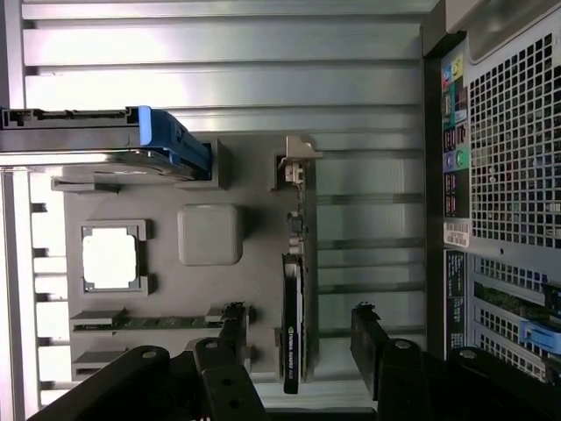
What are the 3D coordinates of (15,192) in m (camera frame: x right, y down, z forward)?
(-0.234, -0.020, 0.302)

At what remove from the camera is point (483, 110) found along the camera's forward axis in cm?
23.2

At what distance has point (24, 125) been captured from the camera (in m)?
0.148

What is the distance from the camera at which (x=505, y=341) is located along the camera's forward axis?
9.32 inches

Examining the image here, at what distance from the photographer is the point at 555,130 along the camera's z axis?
0.570ft

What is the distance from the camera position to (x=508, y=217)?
0.691 feet

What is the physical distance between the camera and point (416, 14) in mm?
297

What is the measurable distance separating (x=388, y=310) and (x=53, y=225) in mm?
309

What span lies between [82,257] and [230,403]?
0.882 ft

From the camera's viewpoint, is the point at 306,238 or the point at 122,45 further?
the point at 122,45

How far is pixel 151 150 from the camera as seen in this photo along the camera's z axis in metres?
0.153

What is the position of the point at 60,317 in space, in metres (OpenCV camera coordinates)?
(-0.197, 0.093, 0.307)

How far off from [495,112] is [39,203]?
370 mm

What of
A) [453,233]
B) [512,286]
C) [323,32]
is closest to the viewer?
[512,286]

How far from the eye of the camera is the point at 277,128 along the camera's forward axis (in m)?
0.303

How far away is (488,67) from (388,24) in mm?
109

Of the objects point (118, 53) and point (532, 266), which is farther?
point (118, 53)

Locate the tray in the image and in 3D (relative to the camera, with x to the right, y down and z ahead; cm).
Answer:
[259,262], at (-1.8, 4.2, 30.2)
